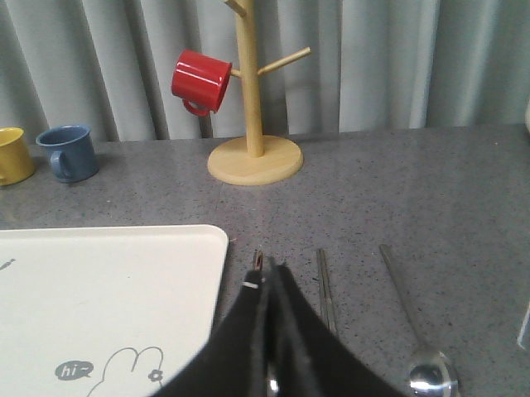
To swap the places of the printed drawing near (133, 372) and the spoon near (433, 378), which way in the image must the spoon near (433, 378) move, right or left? Left
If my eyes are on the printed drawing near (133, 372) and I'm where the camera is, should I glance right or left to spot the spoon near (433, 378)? Right
